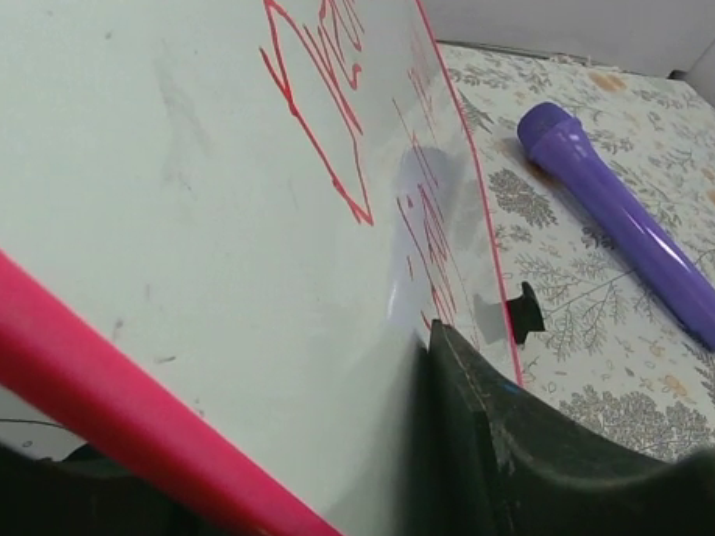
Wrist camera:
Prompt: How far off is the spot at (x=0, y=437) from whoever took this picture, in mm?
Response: Roughly 213mm

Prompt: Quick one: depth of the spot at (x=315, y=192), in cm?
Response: Roughly 11.2cm

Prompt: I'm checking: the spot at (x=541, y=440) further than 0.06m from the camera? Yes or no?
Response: Yes

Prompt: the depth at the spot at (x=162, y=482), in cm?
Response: Roughly 4.6cm

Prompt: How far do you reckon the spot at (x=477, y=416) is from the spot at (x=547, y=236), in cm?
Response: Roughly 38.3cm

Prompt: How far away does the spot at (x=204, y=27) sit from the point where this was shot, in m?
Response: Roughly 0.094m

